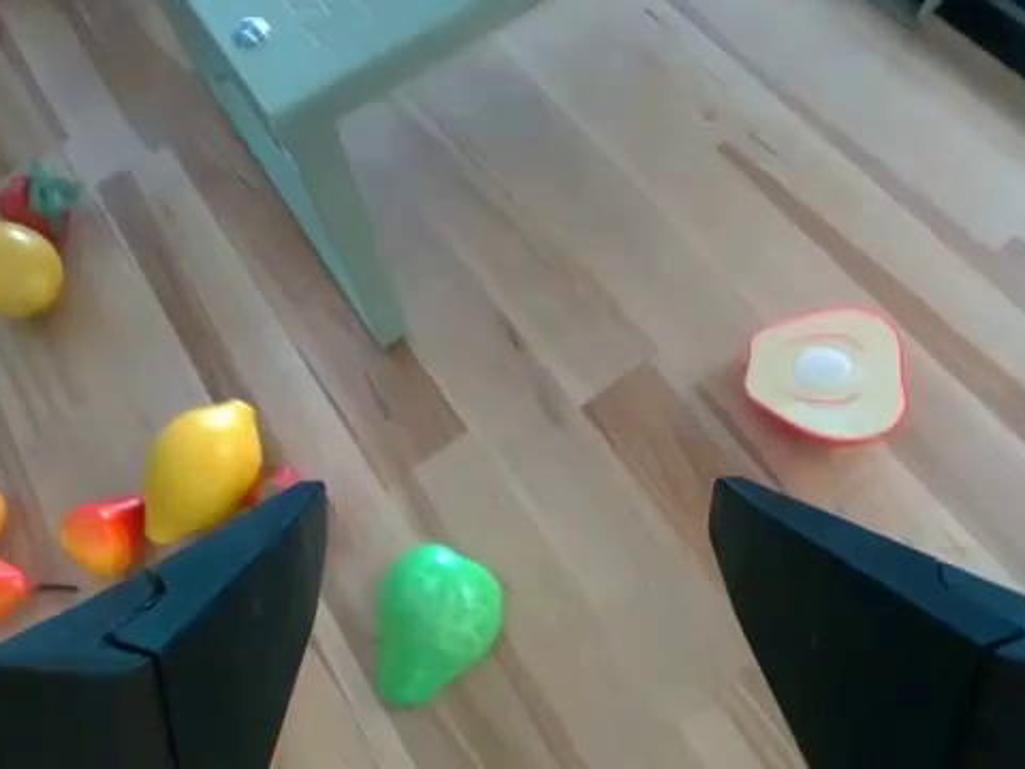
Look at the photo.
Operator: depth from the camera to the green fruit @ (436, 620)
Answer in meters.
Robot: About 0.252 meters from the camera.
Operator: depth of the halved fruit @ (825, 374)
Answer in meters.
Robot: About 0.262 meters from the camera.
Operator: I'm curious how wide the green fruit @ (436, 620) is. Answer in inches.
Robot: 1.9 inches wide.
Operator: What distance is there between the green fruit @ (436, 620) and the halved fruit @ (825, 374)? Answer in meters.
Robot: approx 0.173 meters
